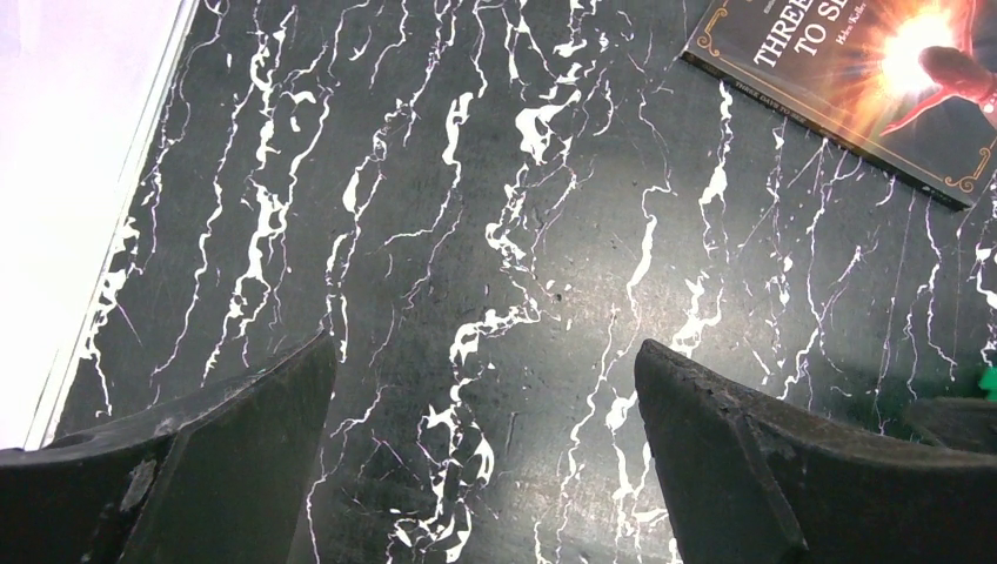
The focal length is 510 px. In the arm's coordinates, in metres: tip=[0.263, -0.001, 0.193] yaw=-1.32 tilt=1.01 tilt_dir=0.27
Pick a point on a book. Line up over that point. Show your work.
Book: at (870, 67)
Where the gripper would land: (491, 351)
Offset right in the picture ≈ 0.249 m
Offset up in the picture ≈ 0.186 m
Picture right, in the arm's axes = (cos(yaw), sin(yaw)) = (cos(-1.32), sin(-1.32)) = (0.248, -0.969)
Picture up, in the arm's axes = (-sin(yaw), cos(yaw)) = (0.969, 0.248)
Move = offset right * picture right + offset up * picture up = 0.249 * (0.248, -0.969) + 0.186 * (0.969, 0.248) = (0.242, -0.195) m
New position = tip + move = (0.263, -0.001) + (0.242, -0.195) = (0.505, -0.196) m
Distance to move = sqrt(0.242^2 + (-0.195)^2) = 0.311 m
Lined up before the move (within 0.02 m)? 0.311 >= 0.02, so no
